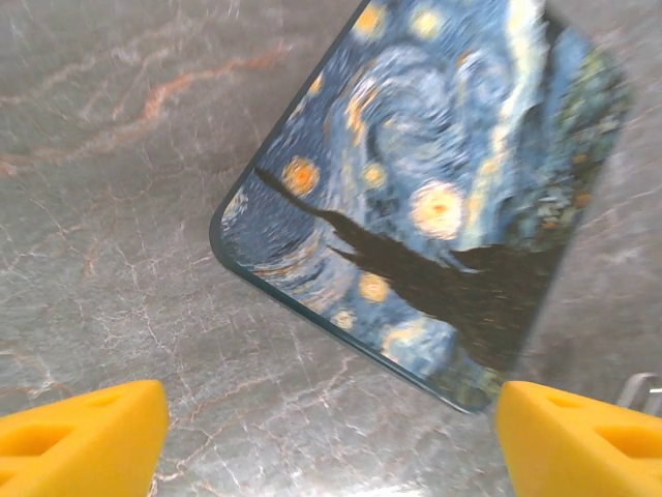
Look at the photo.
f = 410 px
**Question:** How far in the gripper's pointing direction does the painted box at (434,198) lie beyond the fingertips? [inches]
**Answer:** 3.2

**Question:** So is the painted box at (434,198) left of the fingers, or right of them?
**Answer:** right

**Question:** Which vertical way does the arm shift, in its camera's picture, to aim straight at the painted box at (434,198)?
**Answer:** up

